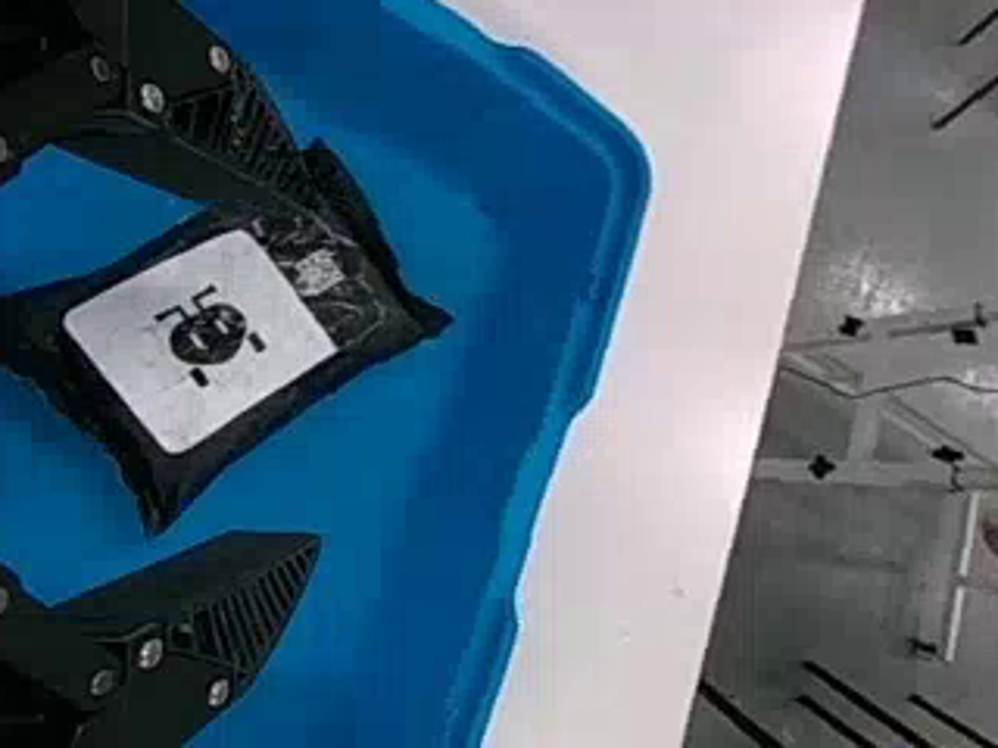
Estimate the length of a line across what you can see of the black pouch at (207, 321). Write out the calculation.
Actual span ~ 12.4 cm
Edges: (72, 419), (366, 209)
Span in the image = sqrt((366 - 72)**2 + (419 - 209)**2) = 361 px
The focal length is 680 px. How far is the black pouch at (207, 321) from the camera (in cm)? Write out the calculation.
Depth = focal length * actual span / span in the image = 680 * 12.4 / 361 = 23.4 cm
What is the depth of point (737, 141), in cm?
43.9
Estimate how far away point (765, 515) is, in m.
1.57
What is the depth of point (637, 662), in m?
0.37
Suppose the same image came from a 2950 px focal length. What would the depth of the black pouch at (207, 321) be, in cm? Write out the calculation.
Depth = focal length * actual span / span in the image = 2950 * 12.4 / 361 = 101.3 cm
